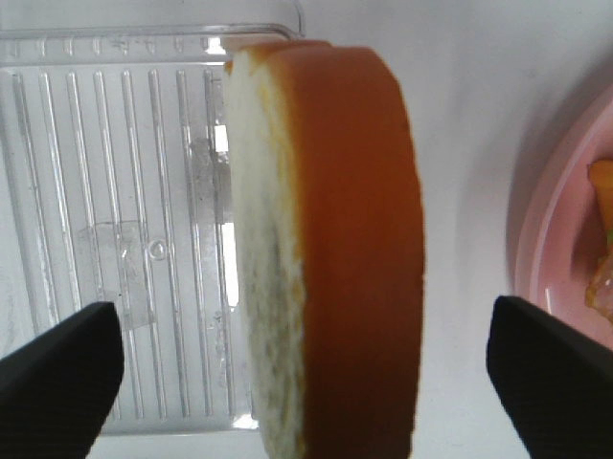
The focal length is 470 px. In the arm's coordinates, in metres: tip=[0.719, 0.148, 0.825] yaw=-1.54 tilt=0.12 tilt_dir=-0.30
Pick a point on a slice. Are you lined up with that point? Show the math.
Slice: at (330, 240)
Where the gripper would land: (304, 332)
Error right in the image ≈ 0.001 m
Error up in the image ≈ 0.038 m
Image right, in the arm's axes = (cos(yaw), sin(yaw)) = (cos(-1.54), sin(-1.54)) = (0.031, -1.000)
Image up, in the arm's axes = (-sin(yaw), cos(yaw)) = (1.000, 0.031)
Move = error right × image right + error up × image up = 0.001 × (0.031, -1.000) + 0.038 × (1.000, 0.031) = (0.038, 0.000) m
New position = tip + move = (0.719, 0.148) + (0.038, 0.000) = (0.757, 0.148) m
Distance to move = √(0.038² + 0.000²) = 0.038 m
Lined up (within 0.02 m)? 0.038 ≥ 0.02, so no
